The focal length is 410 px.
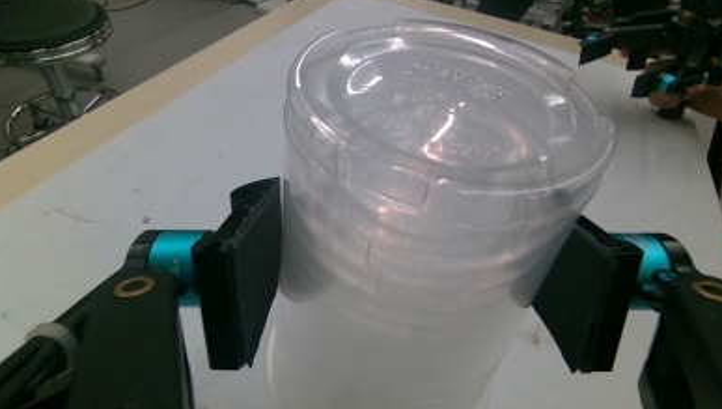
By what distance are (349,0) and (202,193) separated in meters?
0.457

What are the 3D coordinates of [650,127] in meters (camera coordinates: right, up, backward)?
(0.326, 0.086, -0.453)

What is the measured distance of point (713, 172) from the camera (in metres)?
0.509

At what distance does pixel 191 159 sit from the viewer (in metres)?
0.338

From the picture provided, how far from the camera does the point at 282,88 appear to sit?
1.411 feet

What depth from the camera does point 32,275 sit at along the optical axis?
0.249 metres

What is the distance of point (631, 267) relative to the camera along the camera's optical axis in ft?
0.240

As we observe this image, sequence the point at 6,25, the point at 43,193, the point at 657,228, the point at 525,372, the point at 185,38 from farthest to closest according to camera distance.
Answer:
the point at 185,38
the point at 6,25
the point at 657,228
the point at 43,193
the point at 525,372

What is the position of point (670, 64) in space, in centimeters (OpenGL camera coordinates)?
(28.8, 13.0, -37.3)

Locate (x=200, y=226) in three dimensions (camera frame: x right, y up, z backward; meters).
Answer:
(-0.115, -0.016, -0.289)

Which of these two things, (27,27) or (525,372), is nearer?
(525,372)

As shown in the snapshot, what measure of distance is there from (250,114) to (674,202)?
1.313 ft

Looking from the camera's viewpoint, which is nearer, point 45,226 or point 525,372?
point 525,372

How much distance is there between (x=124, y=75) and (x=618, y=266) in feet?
6.003

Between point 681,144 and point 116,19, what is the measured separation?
7.278 ft

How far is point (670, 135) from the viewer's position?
1.466 ft

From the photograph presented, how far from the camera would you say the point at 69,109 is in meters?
1.170

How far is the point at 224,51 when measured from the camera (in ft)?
1.677

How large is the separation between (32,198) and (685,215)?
52.8 centimetres

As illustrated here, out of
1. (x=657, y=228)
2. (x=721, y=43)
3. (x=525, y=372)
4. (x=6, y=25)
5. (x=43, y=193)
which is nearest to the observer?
(x=525, y=372)

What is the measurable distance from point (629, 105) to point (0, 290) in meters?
0.619

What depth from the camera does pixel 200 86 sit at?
1.366 feet

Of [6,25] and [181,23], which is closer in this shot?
[6,25]
